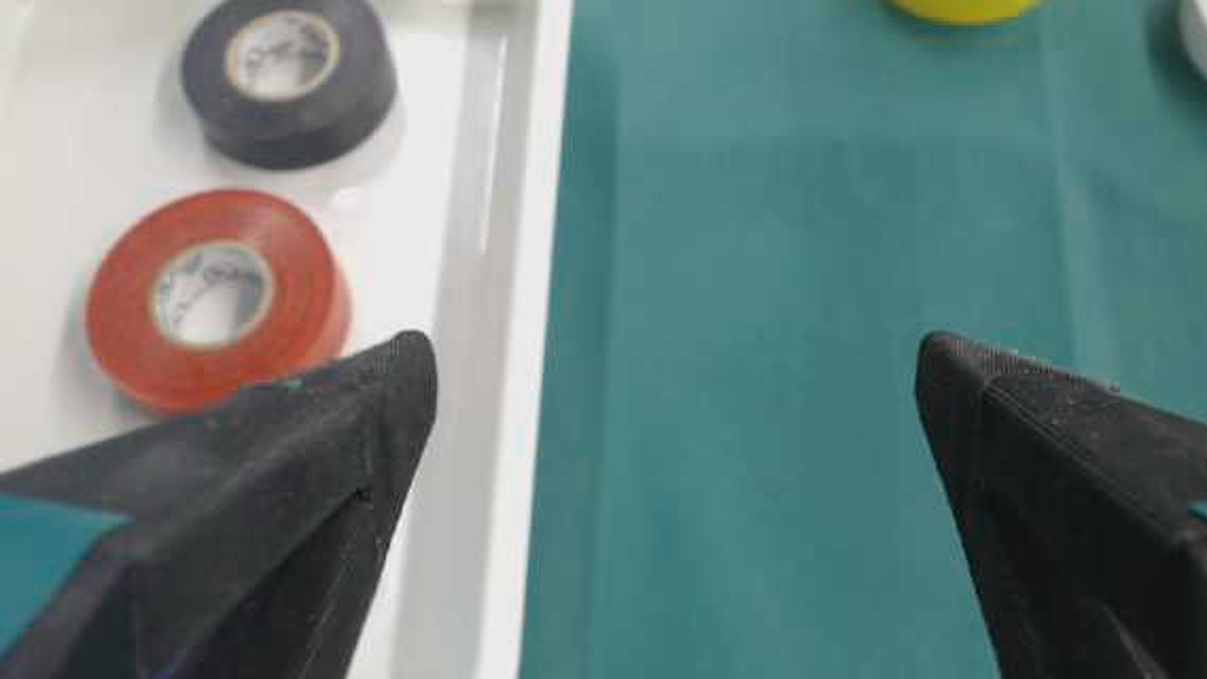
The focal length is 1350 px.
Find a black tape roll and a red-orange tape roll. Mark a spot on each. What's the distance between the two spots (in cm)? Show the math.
Black tape roll: pixel (289, 73), depth ≈ 46.6 cm
Red-orange tape roll: pixel (219, 296), depth ≈ 42.5 cm
Difference across the image ≈ 7.8 cm
Depth difference = 46.6 - 42.5 = 4.1 cm
Total distance = √(difference across the image² + depth difference²) = √(7.8² + 4.1²) = 8.8 cm
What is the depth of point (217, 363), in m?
0.392
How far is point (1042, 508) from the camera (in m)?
0.123
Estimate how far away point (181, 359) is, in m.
0.392
